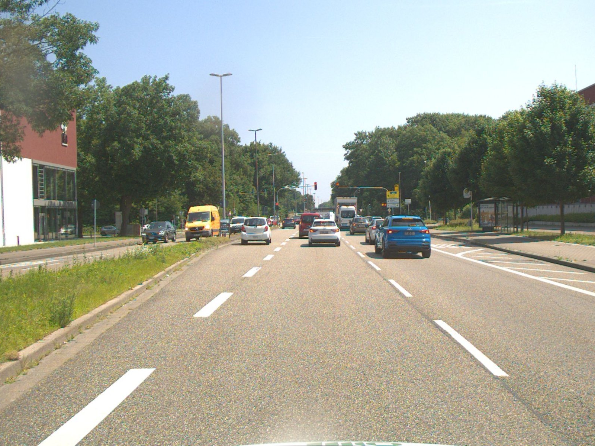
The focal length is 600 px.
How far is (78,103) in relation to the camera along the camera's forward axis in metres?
27.5

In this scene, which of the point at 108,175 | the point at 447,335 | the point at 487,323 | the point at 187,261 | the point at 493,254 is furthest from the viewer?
the point at 108,175

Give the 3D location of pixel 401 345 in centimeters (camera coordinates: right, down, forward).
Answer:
(125, 141, 718)

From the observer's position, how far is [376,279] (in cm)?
1476

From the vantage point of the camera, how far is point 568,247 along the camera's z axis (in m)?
24.4

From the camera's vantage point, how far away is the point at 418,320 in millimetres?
8943

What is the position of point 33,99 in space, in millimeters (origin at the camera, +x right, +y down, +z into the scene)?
(-12437, -5544, 28845)

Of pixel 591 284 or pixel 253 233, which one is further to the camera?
pixel 253 233

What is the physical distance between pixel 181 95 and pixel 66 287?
5877 cm

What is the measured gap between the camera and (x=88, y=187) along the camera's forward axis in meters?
72.7

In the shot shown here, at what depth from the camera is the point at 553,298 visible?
35.2 feet

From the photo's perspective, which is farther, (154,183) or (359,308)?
(154,183)

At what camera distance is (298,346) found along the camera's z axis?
718cm

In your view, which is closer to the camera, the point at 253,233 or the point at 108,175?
the point at 253,233

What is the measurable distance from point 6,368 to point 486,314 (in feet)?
22.1

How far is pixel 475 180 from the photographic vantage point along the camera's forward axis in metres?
46.7

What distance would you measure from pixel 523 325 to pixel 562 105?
27.8 metres

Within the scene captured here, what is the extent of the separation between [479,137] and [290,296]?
4030 cm

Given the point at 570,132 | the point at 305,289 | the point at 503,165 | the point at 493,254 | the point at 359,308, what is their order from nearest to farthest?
the point at 359,308 → the point at 305,289 → the point at 493,254 → the point at 570,132 → the point at 503,165

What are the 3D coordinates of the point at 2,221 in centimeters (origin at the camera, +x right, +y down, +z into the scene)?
(-2399, -14, 4995)

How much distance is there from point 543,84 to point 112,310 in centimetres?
3000

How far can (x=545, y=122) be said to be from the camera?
31103mm

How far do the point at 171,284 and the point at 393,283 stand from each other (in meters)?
5.13
